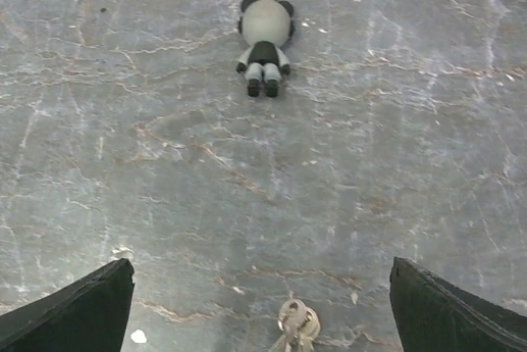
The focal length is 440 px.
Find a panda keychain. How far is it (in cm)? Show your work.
Pixel: (267, 27)
Edges: (240, 34), (291, 35)
Size in the image = sqrt((291 - 240)^2 + (35 - 34)^2) = 51 px
Actual size ≈ 2.8 cm
Depth = focal length * actual size / size in the image = 440 * 2.8 / 51 = 24.2 cm
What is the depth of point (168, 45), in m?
0.248
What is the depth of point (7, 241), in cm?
22.9
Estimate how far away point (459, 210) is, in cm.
23.3
